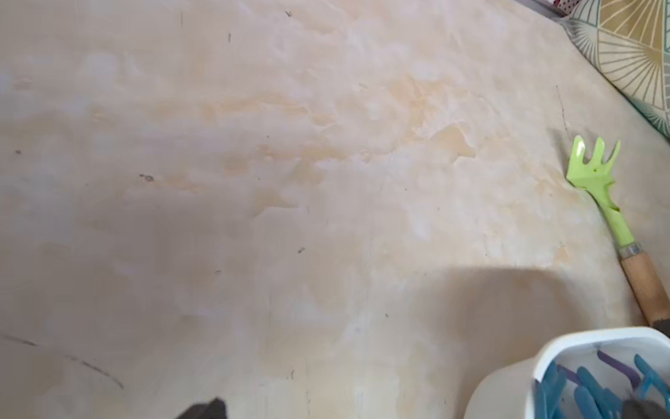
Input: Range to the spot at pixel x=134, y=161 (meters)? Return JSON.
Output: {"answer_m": 0.218}
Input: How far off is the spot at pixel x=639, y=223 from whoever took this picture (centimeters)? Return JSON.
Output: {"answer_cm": 38.1}
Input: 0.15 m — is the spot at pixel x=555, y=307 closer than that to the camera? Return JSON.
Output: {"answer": false}
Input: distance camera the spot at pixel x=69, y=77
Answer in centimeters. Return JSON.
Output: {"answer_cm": 22.1}
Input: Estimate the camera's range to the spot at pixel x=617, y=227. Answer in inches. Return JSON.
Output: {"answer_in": 13.6}
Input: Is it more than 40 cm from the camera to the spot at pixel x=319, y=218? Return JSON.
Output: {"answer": false}
